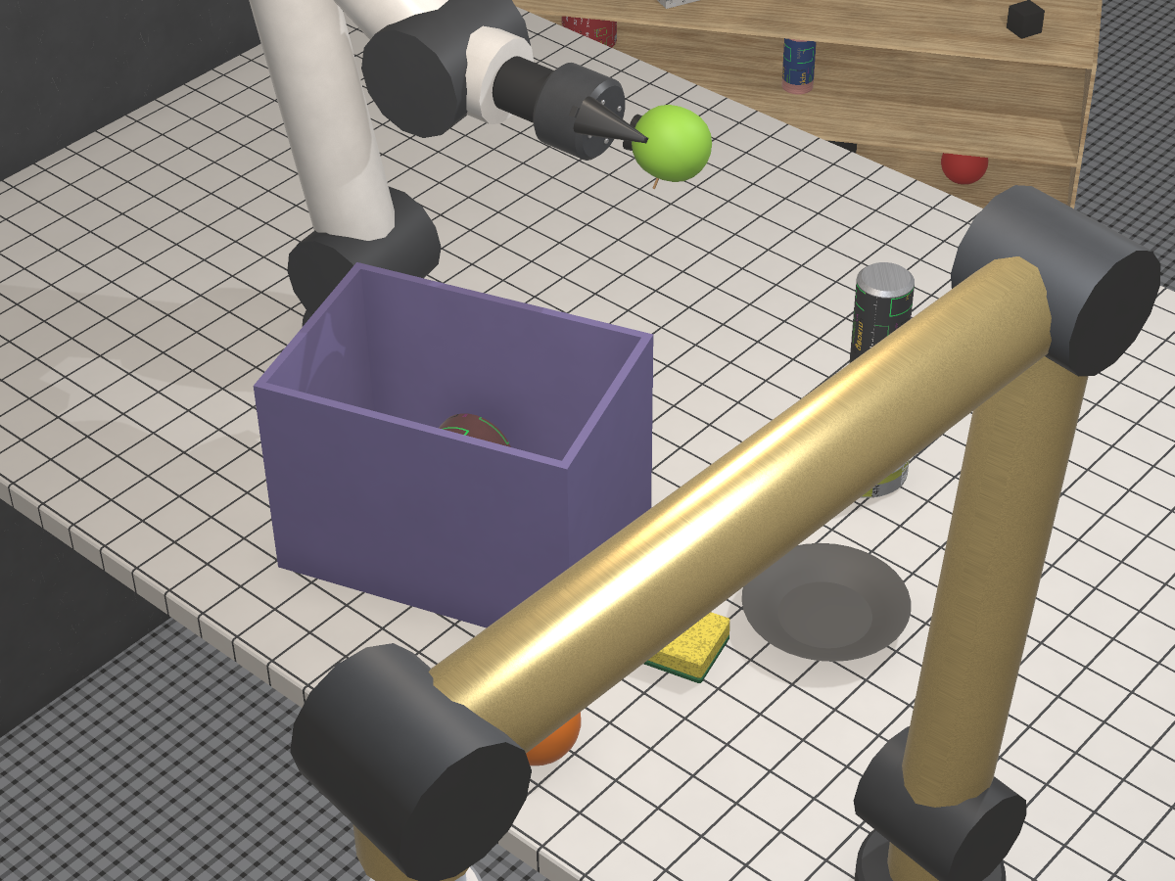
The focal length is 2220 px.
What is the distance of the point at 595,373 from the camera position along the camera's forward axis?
2053 millimetres

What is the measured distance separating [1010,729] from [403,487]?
22.44 inches

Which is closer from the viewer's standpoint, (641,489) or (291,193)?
(641,489)

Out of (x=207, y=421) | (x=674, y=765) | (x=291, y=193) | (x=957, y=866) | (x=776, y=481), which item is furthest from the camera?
(x=291, y=193)

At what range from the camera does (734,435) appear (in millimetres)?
2240

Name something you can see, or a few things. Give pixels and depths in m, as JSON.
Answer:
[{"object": "plate", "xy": [827, 603], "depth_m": 2.049}]

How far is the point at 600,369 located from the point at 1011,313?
716mm

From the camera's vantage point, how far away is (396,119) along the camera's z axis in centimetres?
207.0

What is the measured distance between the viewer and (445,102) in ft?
6.627

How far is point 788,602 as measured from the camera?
2.051 meters

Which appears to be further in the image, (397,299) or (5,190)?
(5,190)

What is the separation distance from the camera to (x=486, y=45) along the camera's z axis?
2014mm

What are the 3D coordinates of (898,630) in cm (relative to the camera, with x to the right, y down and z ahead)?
(27.9, 17.1, 199.7)

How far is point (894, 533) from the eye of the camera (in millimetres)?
2126

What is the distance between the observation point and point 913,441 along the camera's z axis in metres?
1.344

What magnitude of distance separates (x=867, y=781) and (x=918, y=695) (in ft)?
0.338

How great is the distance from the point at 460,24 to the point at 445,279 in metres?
0.471

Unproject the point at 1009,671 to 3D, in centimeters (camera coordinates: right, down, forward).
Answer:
(30.4, 16.6, 160.5)
